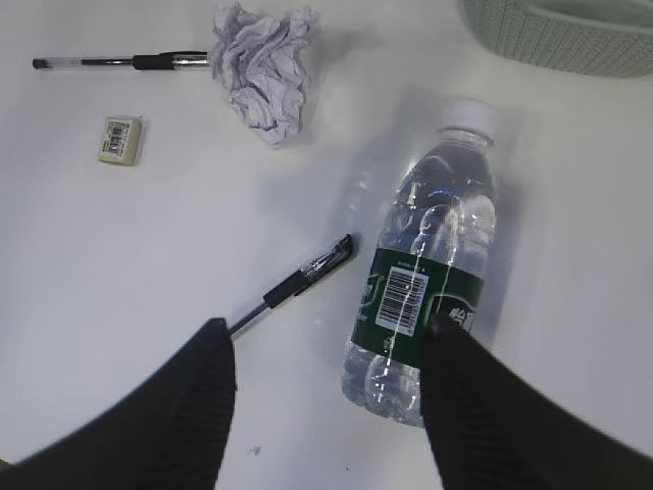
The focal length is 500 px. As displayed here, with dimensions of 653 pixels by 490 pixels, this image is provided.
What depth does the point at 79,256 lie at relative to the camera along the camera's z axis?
35.7 cm

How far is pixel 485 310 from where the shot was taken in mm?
303

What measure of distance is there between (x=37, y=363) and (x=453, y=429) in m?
0.345

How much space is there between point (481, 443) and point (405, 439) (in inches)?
9.36

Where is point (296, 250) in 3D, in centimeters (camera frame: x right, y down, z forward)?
(-2.1, 1.6, 32.9)

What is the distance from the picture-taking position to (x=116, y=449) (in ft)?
0.222

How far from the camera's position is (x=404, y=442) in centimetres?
29.8

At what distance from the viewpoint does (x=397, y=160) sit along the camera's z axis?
1.075 feet

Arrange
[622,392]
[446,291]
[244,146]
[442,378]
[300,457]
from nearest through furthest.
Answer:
[442,378], [446,291], [622,392], [300,457], [244,146]

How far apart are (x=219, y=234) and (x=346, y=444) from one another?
0.513 ft

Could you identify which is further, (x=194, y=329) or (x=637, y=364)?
(x=194, y=329)

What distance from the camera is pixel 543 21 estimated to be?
254 millimetres

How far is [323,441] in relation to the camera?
0.307 m

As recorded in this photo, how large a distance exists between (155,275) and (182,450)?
280 millimetres

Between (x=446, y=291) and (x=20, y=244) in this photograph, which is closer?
(x=446, y=291)

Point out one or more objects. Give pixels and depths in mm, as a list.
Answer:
- pen [293,286]: 317 mm

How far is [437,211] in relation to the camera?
0.262 m

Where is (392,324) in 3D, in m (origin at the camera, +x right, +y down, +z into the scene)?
(0.033, 0.050, 0.254)
